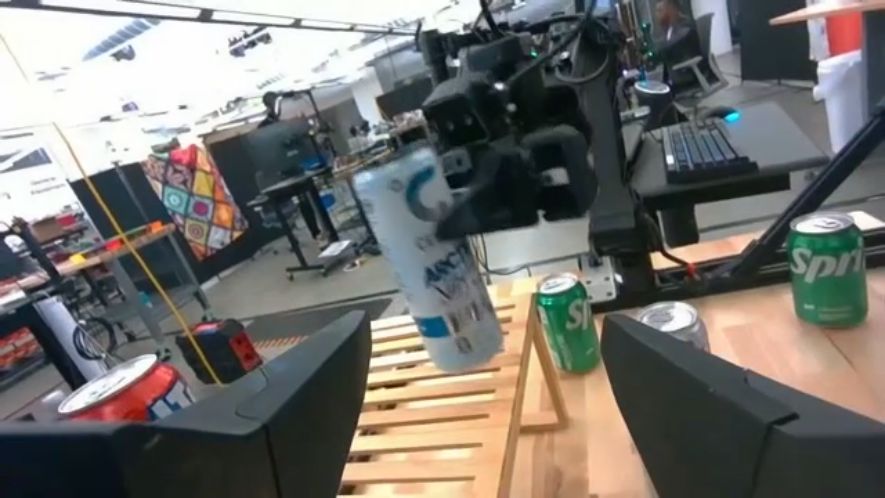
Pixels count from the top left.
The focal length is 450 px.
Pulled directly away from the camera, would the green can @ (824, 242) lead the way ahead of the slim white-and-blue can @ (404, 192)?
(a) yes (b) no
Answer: a
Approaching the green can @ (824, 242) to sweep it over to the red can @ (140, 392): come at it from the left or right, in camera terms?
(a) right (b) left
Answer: a
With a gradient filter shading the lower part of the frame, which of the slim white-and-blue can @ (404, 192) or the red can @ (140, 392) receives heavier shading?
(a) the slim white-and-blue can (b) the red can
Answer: b
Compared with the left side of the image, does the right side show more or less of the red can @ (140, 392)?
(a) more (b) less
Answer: b
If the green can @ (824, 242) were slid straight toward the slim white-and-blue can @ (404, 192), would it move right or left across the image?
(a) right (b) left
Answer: b
